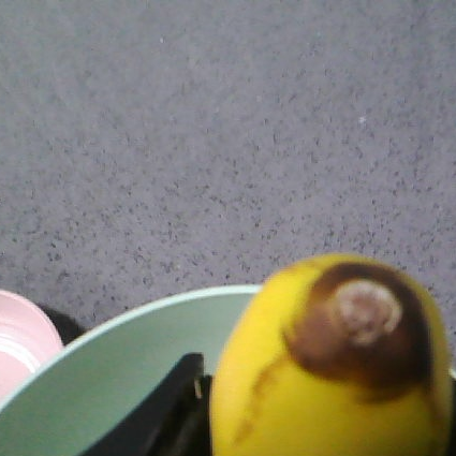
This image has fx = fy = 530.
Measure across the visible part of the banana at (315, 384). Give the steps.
True span: about 3.6 cm
Edges: (212, 384), (451, 384)
Span in pixels = 451 - 212 = 239 px
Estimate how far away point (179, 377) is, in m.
0.094
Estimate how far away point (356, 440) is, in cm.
6.7
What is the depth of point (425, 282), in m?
0.305
